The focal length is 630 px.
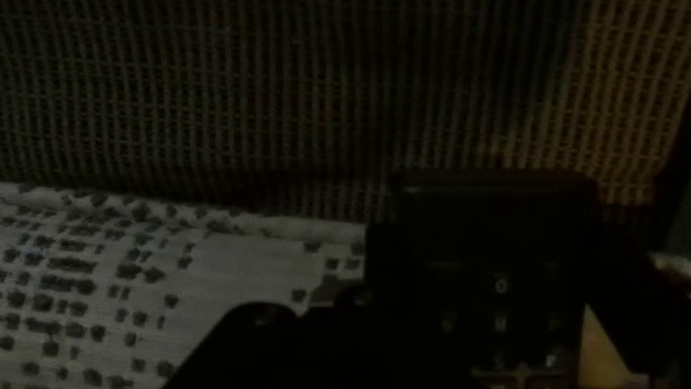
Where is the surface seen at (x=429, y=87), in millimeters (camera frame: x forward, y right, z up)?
(207, 28, 35)

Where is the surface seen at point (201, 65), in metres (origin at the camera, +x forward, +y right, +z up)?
(0.220, -0.049, 0.044)

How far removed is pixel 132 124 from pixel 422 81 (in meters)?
0.107

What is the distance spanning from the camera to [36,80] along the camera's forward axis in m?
0.234

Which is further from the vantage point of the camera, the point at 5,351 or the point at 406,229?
the point at 5,351

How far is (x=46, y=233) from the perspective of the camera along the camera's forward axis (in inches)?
8.22

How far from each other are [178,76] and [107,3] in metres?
0.032

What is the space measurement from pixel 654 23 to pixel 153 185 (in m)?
0.183

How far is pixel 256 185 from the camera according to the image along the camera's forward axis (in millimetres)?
238

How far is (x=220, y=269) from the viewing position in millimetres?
197

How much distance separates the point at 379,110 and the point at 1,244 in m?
0.128

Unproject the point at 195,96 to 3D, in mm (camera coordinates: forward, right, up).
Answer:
(225, -53, 35)

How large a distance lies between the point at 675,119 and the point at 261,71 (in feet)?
0.452

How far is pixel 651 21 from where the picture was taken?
18.7 cm

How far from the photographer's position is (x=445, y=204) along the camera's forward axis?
154mm

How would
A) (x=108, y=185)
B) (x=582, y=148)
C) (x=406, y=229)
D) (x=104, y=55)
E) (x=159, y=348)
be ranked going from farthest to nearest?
(x=108, y=185) → (x=104, y=55) → (x=582, y=148) → (x=159, y=348) → (x=406, y=229)

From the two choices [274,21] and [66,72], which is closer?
[274,21]

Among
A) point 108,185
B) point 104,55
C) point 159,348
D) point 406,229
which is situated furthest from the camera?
point 108,185

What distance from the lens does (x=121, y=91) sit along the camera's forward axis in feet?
0.758

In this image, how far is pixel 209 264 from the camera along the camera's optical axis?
0.198 meters

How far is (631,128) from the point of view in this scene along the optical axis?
204 mm

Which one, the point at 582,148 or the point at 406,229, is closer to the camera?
the point at 406,229

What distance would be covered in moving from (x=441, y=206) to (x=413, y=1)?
7.5 cm
